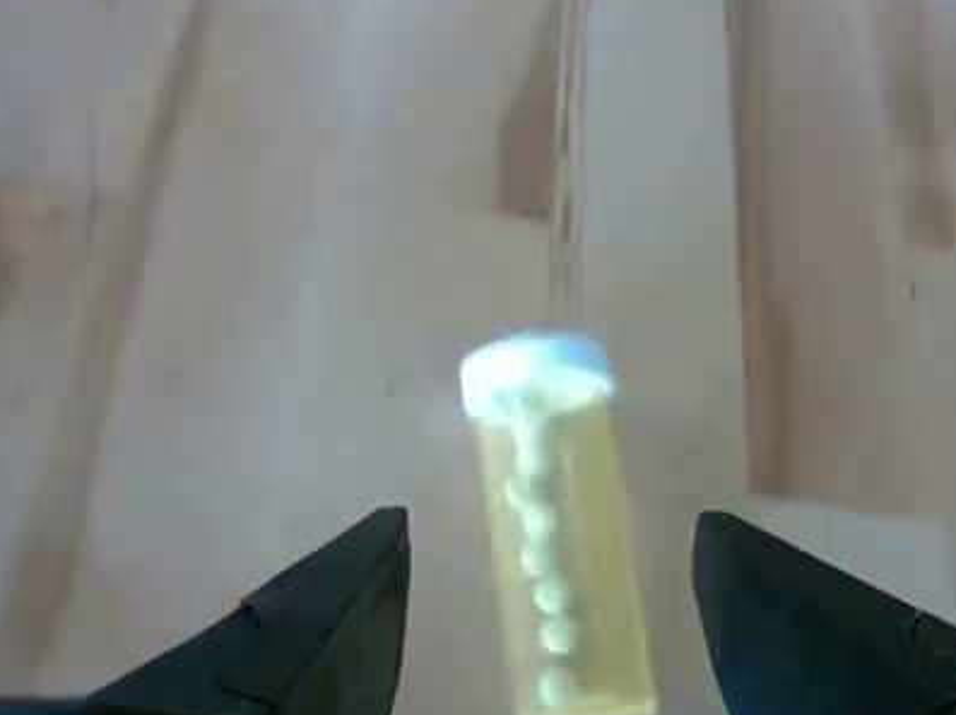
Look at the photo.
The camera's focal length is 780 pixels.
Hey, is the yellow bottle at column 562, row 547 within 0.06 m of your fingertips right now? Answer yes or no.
yes
